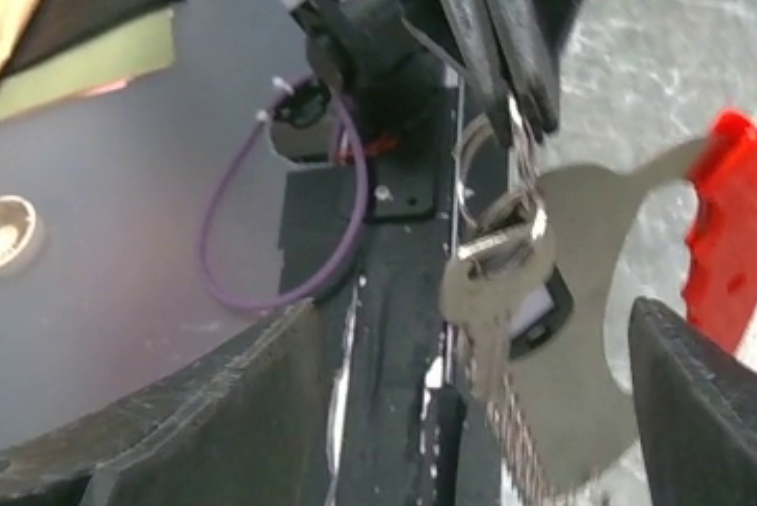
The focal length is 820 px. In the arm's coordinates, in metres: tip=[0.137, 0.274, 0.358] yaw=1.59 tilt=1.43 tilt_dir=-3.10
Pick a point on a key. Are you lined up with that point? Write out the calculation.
Key: at (500, 265)
Spot straight below the gripper: (498, 374)
Offset right in the picture ≈ 0.004 m
Offset up in the picture ≈ 0.012 m
Picture right, in the arm's axes = (cos(yaw), sin(yaw)) = (cos(1.59), sin(1.59)) = (-0.019, 1.000)
Picture up, in the arm's axes = (-sin(yaw), cos(yaw)) = (-1.000, -0.019)
Move = offset right × picture right + offset up × picture up = 0.004 × (-0.019, 1.000) + 0.012 × (-1.000, -0.019) = (-0.012, 0.004) m
Target = tip + move = (0.137, 0.274) + (-0.012, 0.004) = (0.125, 0.278) m
Length of the move = √((-0.012)² + 0.004²) = 0.013 m
Lined up (within 0.02 m)? 0.013 < 0.02, so yes
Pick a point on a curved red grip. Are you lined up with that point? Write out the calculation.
Curved red grip: at (737, 178)
Spot straight below the gripper: (498, 374)
Offset right in the picture ≈ 0.056 m
Offset up in the picture ≈ 0.046 m
Picture right, in the arm's axes = (cos(yaw), sin(yaw)) = (cos(1.59), sin(1.59)) = (-0.019, 1.000)
Picture up, in the arm's axes = (-sin(yaw), cos(yaw)) = (-1.000, -0.019)
Move = offset right × picture right + offset up × picture up = 0.056 × (-0.019, 1.000) + 0.046 × (-1.000, -0.019) = (-0.047, 0.055) m
Target = tip + move = (0.137, 0.274) + (-0.047, 0.055) = (0.090, 0.329) m
Length of the move = √((-0.047)² + 0.055²) = 0.072 m
Lined up (within 0.02 m)? 0.072 ≥ 0.02, so no
